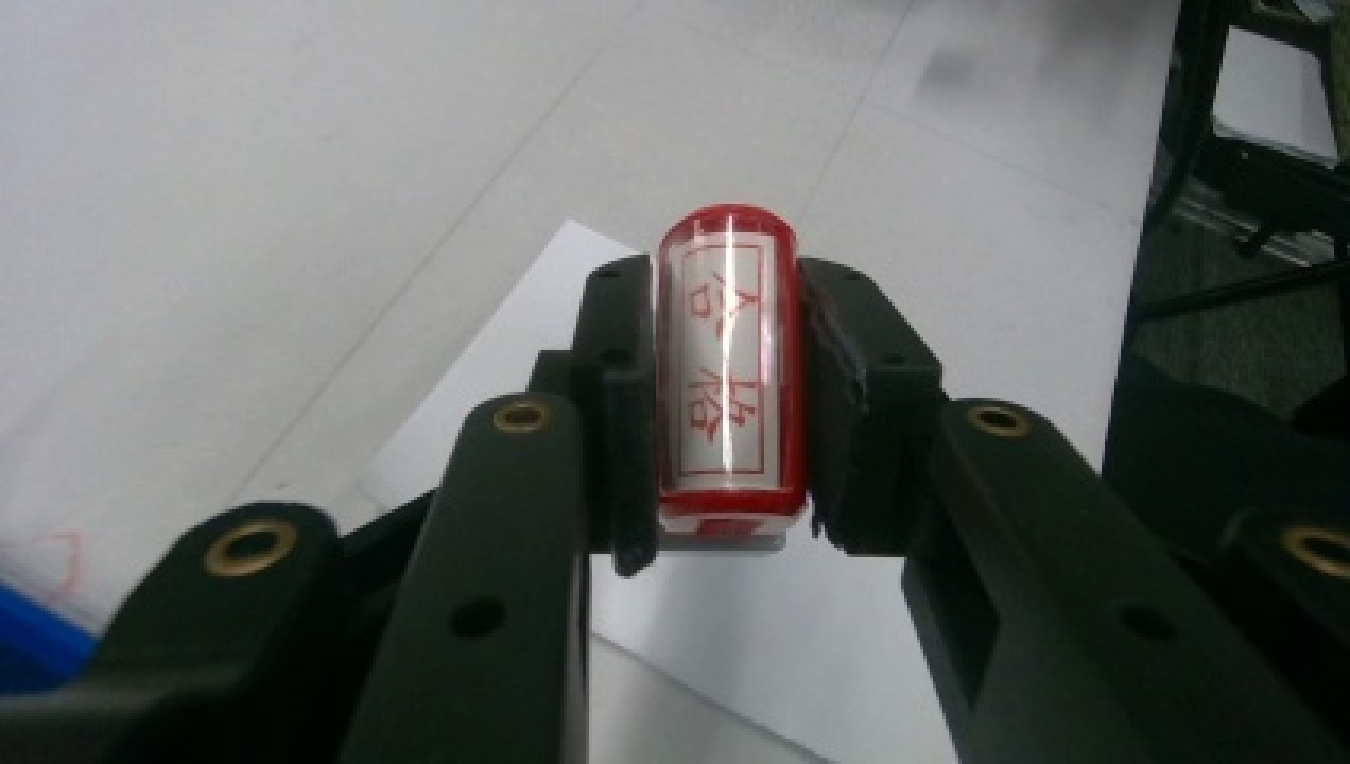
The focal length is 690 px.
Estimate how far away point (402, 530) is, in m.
0.077
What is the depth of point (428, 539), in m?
0.061
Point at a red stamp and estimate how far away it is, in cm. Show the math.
Pixel: (727, 374)
Edge pixels: (729, 205), (729, 542)
Size in pixels = 542 - 205 = 337 px
Physical size ≈ 5.2 cm
Depth = focal length × physical size / size in pixels = 690 × 5.2 / 337 = 10.6 cm
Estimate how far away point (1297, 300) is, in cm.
108.7
